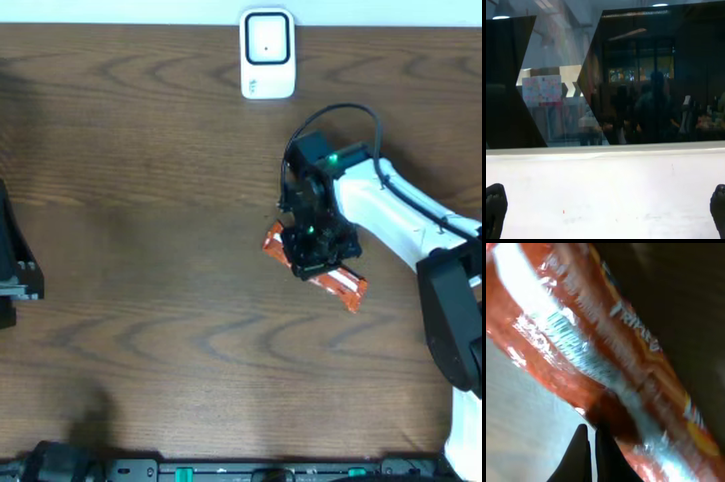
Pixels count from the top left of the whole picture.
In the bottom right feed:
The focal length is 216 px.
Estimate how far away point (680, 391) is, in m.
0.08
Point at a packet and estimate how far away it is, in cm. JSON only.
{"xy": [575, 343], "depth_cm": 7.1}
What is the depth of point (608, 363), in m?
0.07
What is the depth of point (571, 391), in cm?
8.4
